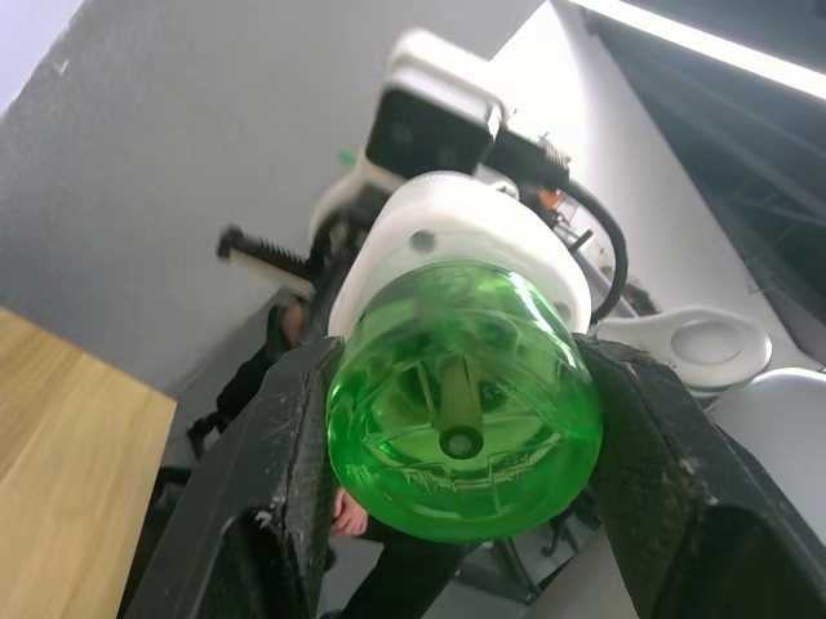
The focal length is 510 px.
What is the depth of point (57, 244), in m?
0.644
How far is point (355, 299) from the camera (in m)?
0.126
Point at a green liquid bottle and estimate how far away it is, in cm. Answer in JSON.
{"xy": [466, 419], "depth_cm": 8.1}
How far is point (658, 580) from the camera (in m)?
0.067
